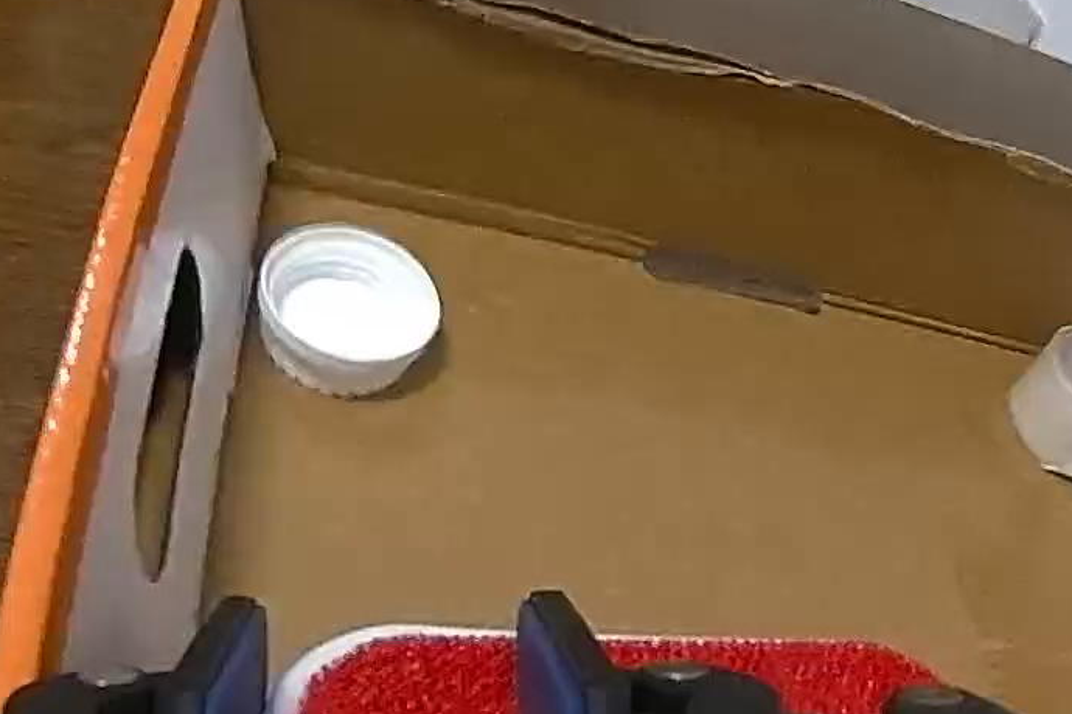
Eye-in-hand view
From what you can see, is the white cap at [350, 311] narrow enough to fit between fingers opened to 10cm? yep
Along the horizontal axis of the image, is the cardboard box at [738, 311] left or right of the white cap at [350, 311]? right
